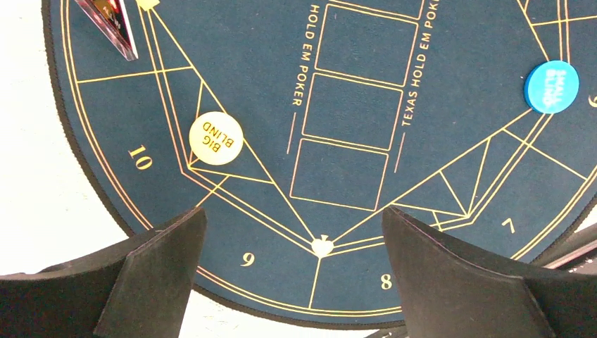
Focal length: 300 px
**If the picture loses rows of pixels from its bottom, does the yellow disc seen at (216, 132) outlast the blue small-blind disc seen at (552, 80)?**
No

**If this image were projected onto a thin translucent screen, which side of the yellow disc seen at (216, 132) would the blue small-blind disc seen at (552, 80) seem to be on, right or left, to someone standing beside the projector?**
Right

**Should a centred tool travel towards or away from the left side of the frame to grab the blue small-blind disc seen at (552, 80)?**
Away from

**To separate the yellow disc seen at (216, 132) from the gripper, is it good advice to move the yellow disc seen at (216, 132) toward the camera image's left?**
Yes

